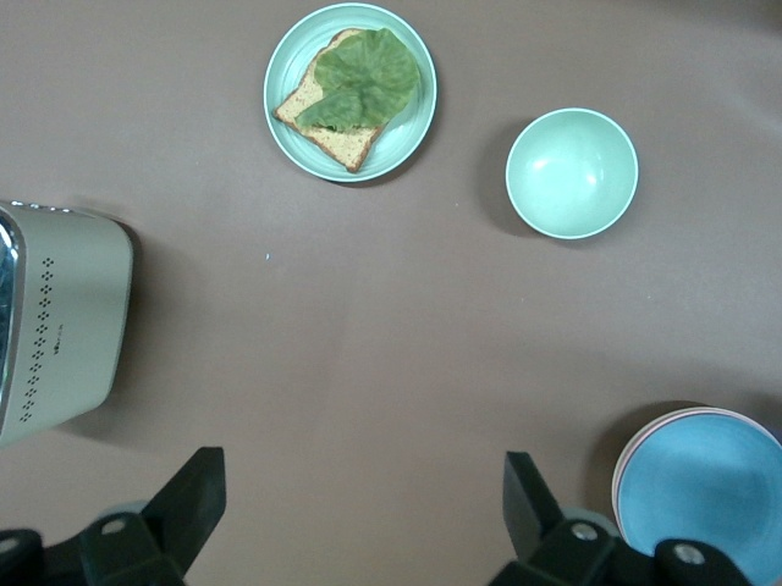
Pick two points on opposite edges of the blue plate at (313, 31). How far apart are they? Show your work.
Physical size ≈ 19.8 cm
Edge pixels: (264, 92), (436, 92)
Size in pixels = 436 − 264 = 172 px
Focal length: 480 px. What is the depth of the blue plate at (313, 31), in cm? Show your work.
Depth = focal length × physical size / size in pixels = 480 × 19.8 / 172 = 55.3 cm
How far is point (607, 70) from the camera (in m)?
0.53
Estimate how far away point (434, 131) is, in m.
0.55
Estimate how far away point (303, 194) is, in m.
0.57
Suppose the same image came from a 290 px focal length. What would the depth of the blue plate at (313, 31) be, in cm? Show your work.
Depth = focal length × physical size / size in pixels = 290 × 19.8 / 172 = 33.4 cm
